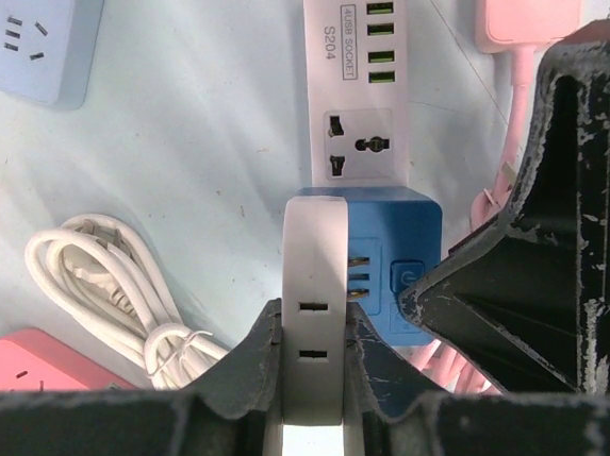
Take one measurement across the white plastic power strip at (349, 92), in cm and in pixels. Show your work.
Actual span ≈ 4.8 cm
Endpoints: (309, 93), (407, 92)
Apparent span = √((407 - 309)² + (93 - 92)²) = 98 px
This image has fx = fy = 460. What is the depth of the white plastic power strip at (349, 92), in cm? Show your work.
Depth = focal length × actual span / apparent span = 460 × 4.8 / 98 = 22.5 cm
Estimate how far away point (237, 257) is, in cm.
27.7
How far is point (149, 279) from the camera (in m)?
0.267
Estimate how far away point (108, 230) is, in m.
0.263
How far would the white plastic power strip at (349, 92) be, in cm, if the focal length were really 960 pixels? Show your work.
Depth = focal length × actual span / apparent span = 960 × 4.8 / 98 = 47.0 cm
